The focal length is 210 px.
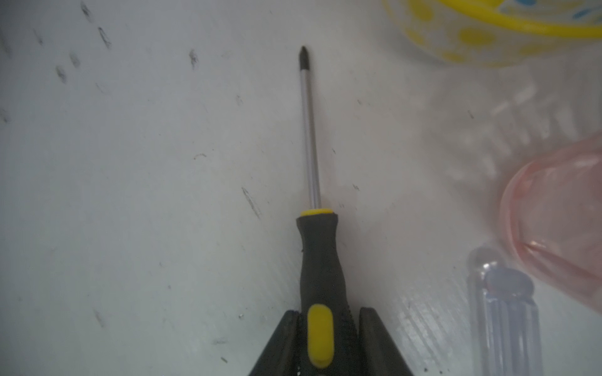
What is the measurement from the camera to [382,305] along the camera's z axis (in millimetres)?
92

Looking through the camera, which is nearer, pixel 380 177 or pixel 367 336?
pixel 367 336

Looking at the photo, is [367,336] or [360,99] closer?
[367,336]

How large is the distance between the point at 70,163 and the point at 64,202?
19 mm

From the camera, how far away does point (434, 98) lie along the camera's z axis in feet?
0.307

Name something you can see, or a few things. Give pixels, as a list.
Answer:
- screwdriver (320, 261)

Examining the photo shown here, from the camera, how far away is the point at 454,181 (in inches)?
3.58

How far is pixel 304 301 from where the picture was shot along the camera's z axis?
7.7 cm

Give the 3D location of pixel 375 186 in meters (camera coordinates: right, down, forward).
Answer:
(0.028, -0.004, 0.095)

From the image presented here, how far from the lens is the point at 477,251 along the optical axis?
0.292 feet

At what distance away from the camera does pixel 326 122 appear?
0.325 feet

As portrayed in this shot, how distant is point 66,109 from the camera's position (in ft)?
0.378

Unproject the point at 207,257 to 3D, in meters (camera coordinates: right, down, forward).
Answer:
(-0.052, 0.028, 0.103)

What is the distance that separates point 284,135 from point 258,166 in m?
0.019

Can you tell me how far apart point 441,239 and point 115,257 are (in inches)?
6.26

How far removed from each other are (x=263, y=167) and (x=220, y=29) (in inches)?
2.81

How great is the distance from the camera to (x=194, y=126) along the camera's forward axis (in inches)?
4.21
